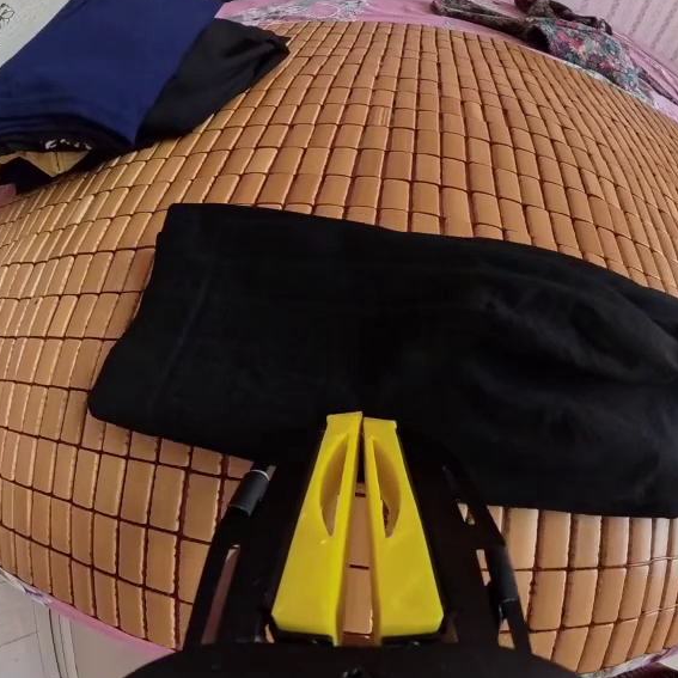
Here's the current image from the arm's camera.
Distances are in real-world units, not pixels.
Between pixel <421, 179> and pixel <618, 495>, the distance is 274 millimetres.
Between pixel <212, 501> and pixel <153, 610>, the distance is 86 millimetres.
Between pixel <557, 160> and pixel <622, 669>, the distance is 450 millimetres.
